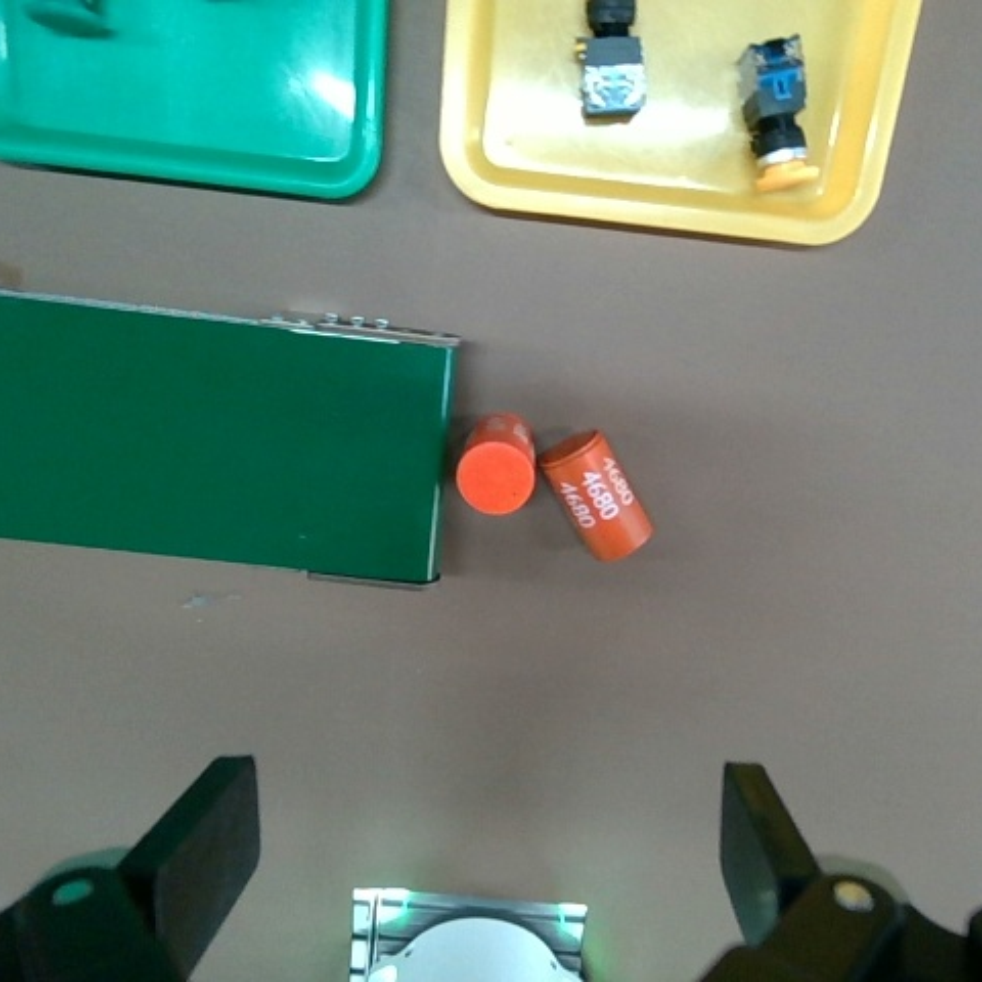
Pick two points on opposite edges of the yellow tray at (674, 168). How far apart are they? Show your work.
Physical span ≈ 26.6 cm
Edge pixels: (442, 122), (893, 122)
Span in pixels = 893 - 442 = 451 px
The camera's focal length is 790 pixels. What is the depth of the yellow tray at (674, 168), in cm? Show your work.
Distance = focal length × physical span / span in pixels = 790 × 26.6 / 451 = 46.6 cm
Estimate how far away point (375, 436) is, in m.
0.476
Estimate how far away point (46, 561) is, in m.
0.570
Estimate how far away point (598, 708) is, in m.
0.613
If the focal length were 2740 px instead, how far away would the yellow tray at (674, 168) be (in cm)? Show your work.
Distance = focal length × physical span / span in pixels = 2740 × 26.6 / 451 = 161.6 cm
